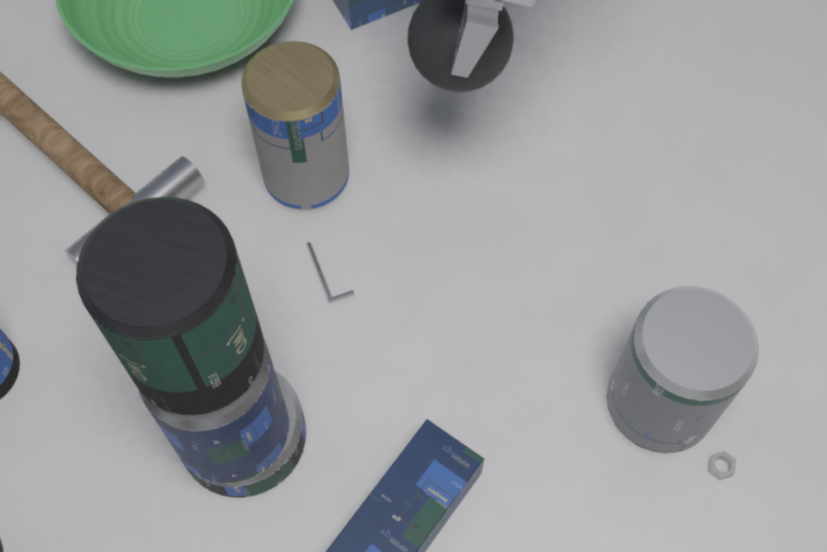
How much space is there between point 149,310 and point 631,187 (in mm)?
443

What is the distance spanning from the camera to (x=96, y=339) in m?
0.74

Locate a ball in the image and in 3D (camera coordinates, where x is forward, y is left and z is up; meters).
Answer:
[441, 44], at (0.628, -0.017, 0.139)

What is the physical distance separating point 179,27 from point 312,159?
22.2 centimetres

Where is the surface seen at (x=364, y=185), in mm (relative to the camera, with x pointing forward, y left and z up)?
(799, 37, 70)

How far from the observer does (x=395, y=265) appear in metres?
0.77

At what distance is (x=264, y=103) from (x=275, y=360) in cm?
17.9

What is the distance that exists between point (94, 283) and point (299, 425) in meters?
0.23

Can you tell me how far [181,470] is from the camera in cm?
69.7

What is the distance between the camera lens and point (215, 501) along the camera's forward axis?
687 mm

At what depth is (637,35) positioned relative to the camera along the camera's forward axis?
86.6 centimetres

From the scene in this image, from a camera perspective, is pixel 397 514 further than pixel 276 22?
No

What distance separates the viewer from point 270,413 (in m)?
0.60

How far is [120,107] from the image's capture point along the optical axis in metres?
0.83

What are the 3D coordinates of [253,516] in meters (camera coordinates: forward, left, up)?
(0.683, 0.104, -0.157)

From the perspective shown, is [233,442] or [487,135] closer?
[233,442]

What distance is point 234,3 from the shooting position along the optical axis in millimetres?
876

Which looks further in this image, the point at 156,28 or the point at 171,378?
the point at 156,28
